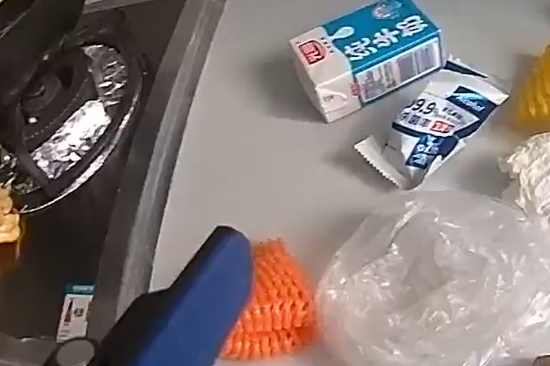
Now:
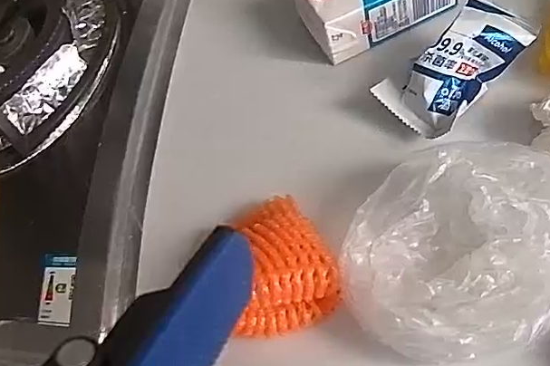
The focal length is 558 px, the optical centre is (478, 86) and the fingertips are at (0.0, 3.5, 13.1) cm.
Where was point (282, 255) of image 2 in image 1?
[265, 288]
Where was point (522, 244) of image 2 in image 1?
[478, 284]
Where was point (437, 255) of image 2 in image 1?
[407, 293]
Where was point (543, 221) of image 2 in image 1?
[499, 264]
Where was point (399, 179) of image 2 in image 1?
[372, 225]
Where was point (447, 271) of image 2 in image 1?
[410, 307]
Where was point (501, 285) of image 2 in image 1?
[456, 321]
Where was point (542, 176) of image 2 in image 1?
[500, 223]
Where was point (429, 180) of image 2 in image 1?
[396, 227]
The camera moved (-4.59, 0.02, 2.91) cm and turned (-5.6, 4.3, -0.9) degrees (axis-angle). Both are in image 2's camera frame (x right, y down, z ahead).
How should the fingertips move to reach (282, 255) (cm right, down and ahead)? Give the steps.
Same point in image 1: (265, 288)
Lens distortion: too large to triangulate
Estimated depth ≈ 25.4 cm
Right of the camera ≈ -9.6 cm
Down from the camera ≈ 8.3 cm
Offset = (right, down, depth) - fingertips = (-9.6, 8.3, 25.4) - (0.0, 3.5, 13.1) = (-9.6, 4.8, 12.3) cm
Would closing now pinch that exact spot? no
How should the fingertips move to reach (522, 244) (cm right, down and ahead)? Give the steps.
Same point in image 1: (478, 284)
Lens distortion: small
Corrected for the turn = (478, 284) rotated by (5.6, -4.3, 0.9) degrees = (434, 225)
Disparity in x = 434 - 522 = -88 px
Pixels from centre = 434 - 478 = -44 px
Depth = (focal length * move right - pixels from centre * move ahead) / disparity = (558 * (-4.59) - (-44) * 2.91) / (-88) = (-2561.22 - (-128.04)) / (-88) = -2433.18 / (-88) = 27.6 cm
Right of the camera ≈ 2.3 cm
Down from the camera ≈ 8.0 cm
Offset = (right, down, depth) - fingertips = (2.3, 8.0, 27.6) - (0.0, 3.5, 13.1) = (2.3, 4.5, 14.5) cm
Would closing now pinch that exact spot? no
